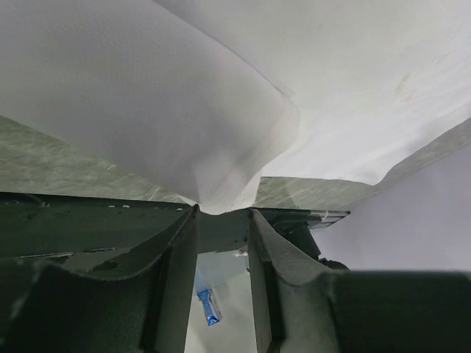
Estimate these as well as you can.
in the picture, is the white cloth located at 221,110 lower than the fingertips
No.
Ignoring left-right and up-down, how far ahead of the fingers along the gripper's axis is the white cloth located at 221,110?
Close to 3.8cm.
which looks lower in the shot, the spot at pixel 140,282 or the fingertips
In the shot, the spot at pixel 140,282 appears lower than the fingertips.
